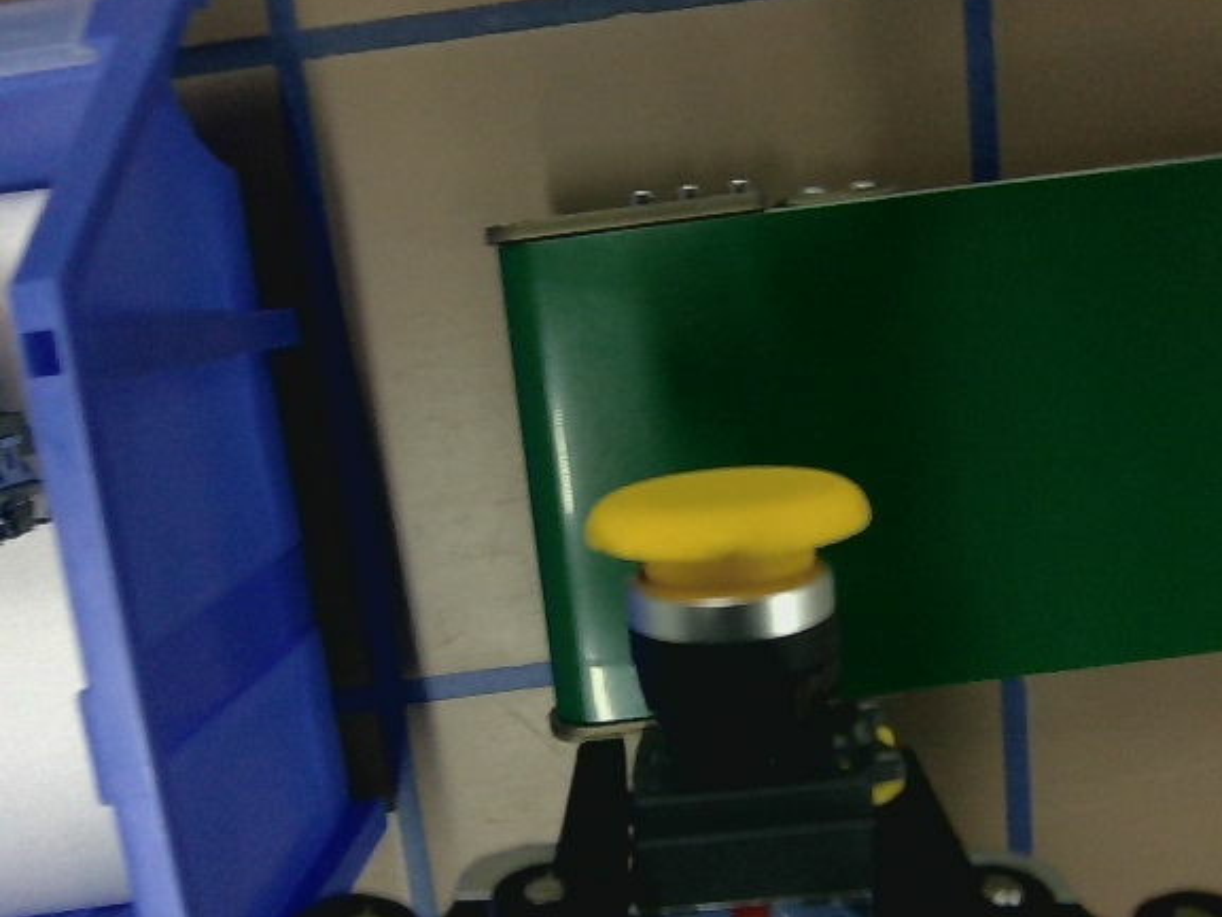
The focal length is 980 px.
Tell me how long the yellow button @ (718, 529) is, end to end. Approx. 43 mm.
